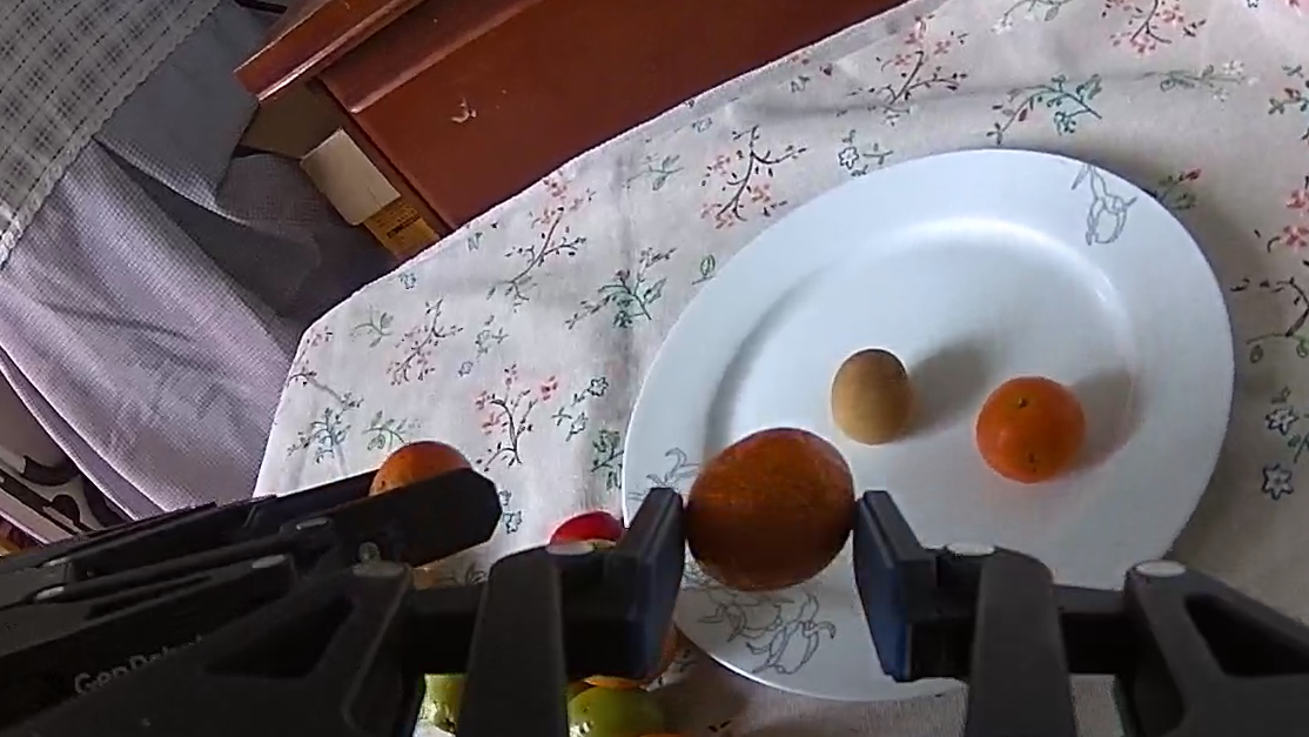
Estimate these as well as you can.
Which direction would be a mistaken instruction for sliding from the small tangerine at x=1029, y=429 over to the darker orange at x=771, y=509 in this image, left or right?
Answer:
Right.
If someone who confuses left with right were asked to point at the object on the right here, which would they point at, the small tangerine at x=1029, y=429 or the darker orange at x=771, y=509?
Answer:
The darker orange.
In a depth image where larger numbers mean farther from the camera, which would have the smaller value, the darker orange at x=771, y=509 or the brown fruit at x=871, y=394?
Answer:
The darker orange.
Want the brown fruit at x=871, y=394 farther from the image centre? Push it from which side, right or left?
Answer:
Left.
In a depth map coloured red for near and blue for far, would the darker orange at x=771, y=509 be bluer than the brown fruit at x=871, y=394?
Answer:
No.
